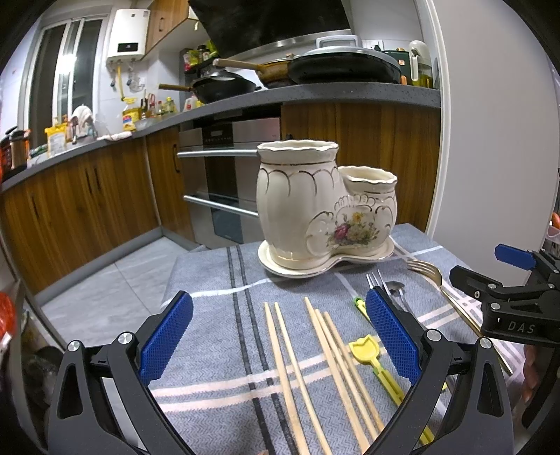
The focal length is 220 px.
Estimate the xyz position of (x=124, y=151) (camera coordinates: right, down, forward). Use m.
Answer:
(-0.959, -0.497, 1.006)

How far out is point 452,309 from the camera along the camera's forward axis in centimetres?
18.0

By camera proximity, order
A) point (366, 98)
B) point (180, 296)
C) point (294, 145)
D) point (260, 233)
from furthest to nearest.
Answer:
point (260, 233)
point (366, 98)
point (294, 145)
point (180, 296)

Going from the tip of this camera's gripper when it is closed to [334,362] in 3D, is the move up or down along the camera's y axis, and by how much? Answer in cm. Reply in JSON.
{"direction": "down", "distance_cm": 7.3}

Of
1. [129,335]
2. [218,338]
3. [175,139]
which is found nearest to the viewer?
[129,335]

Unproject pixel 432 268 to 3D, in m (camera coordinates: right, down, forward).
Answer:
(0.204, 0.050, 0.236)

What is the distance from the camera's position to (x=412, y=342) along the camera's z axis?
62mm

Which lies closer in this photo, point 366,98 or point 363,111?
point 366,98

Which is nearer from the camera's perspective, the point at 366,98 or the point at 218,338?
the point at 218,338

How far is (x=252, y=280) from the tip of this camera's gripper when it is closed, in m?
0.133

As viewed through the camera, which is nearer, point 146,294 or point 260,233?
point 260,233

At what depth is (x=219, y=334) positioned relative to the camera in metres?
0.182

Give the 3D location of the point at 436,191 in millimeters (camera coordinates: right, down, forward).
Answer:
(299, -77, 330)

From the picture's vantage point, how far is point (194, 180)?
36.36 inches

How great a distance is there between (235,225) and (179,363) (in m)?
0.745

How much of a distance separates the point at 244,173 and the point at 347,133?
386 millimetres

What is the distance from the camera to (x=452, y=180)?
0.959 feet

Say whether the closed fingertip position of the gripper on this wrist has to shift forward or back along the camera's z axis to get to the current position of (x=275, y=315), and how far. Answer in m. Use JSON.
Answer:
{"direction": "forward", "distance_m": 0.078}

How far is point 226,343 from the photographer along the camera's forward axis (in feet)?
0.571

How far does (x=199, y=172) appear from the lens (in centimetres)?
87.7

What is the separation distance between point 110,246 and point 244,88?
4.133 ft

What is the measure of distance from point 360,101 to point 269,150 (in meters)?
0.383

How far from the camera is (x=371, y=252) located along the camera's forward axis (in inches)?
10.00

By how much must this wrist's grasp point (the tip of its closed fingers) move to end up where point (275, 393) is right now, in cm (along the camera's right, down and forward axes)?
(-0.4, 8.8, 0.0)

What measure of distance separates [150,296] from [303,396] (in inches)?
40.10

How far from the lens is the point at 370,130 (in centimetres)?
44.4

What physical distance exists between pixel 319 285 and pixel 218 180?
70.1cm
